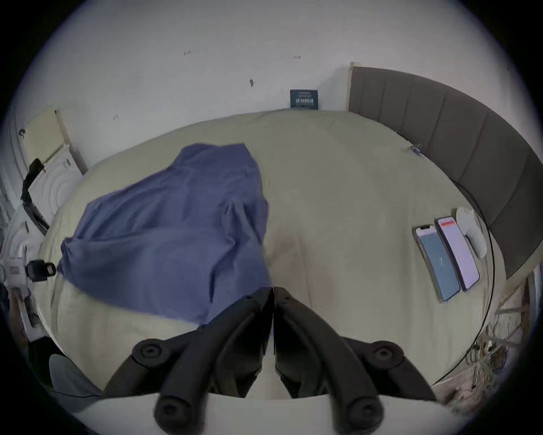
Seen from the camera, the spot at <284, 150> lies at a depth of three hundred eighty-four millimetres.
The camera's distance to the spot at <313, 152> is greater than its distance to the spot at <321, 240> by one hundred fifty-two millimetres.
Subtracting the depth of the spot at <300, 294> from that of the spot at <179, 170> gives one hundred forty-five millimetres.
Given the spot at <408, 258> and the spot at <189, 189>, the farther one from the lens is the spot at <189, 189>.
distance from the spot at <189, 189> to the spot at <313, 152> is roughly two hundred ninety-eight millimetres
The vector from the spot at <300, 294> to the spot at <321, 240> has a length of eighty-one millimetres.
